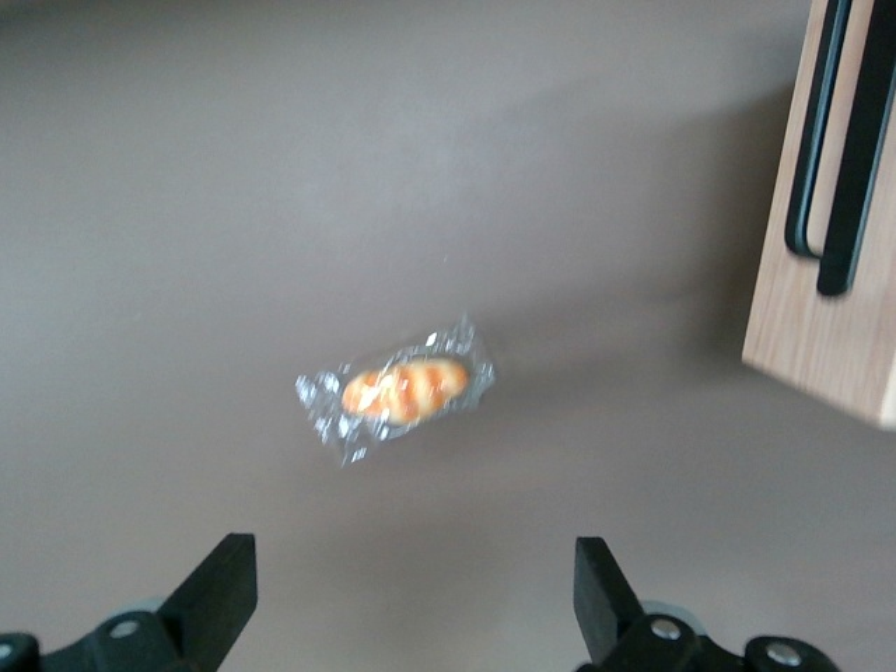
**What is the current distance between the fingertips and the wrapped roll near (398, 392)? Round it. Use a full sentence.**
Measured from the fingertips, the wrapped roll near (398, 392) is 41 centimetres away.

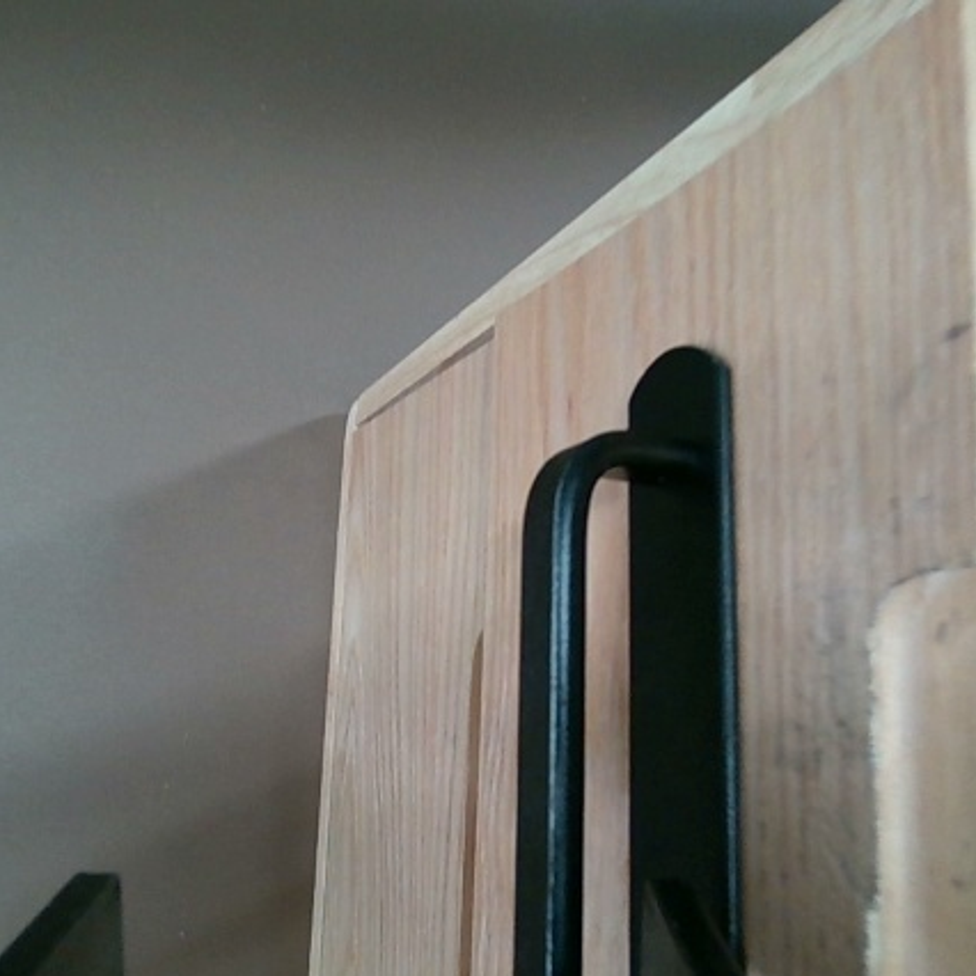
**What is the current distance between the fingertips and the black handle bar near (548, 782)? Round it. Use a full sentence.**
Measured from the fingertips, the black handle bar near (548, 782) is 3 centimetres away.

